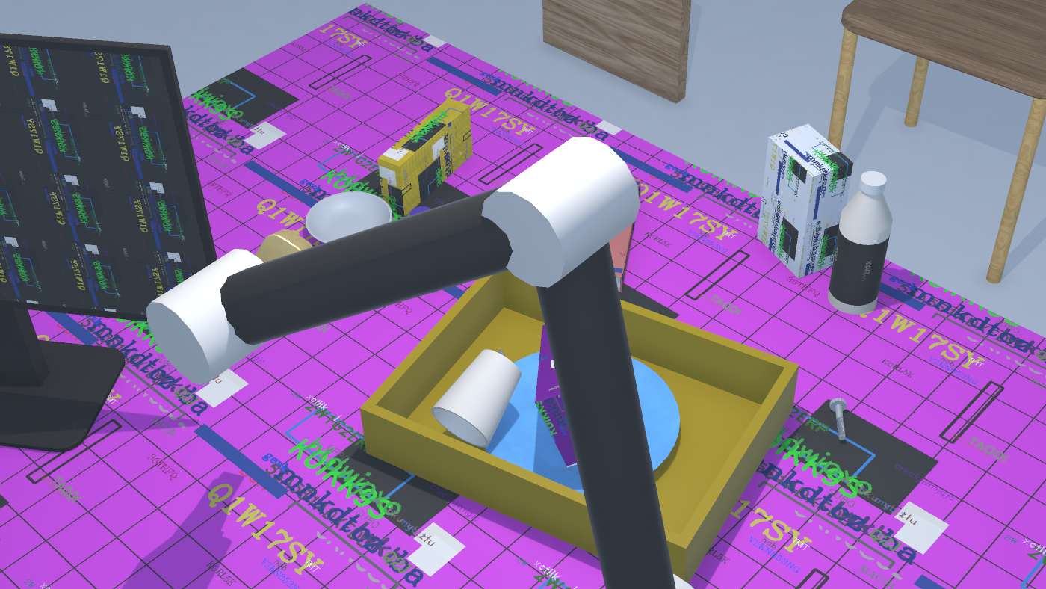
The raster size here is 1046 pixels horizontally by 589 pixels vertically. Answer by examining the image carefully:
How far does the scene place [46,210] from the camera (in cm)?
147.9

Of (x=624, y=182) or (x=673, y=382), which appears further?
(x=673, y=382)

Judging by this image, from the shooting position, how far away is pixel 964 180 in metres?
3.01

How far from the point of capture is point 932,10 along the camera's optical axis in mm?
2650

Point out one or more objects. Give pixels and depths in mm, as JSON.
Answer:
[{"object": "bottle", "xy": [861, 247], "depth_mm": 1696}]

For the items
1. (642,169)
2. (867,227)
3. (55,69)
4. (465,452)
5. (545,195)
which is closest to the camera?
(545,195)

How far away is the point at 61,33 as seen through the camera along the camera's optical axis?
3.55 meters

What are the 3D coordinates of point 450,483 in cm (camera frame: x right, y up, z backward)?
(-8.1, -21.0, -155.8)

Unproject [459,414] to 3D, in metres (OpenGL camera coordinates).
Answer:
(-0.069, -0.131, -1.536)

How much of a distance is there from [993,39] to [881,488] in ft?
4.28

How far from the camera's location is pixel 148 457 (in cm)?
161.5

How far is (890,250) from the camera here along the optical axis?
2.84 meters

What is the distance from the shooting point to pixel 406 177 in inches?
74.90

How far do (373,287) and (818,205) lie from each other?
81.6cm

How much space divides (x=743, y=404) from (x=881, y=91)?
181.7cm

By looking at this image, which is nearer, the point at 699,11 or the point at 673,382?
the point at 673,382

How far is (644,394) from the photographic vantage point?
1.65 meters

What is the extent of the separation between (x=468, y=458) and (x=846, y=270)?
0.55 metres
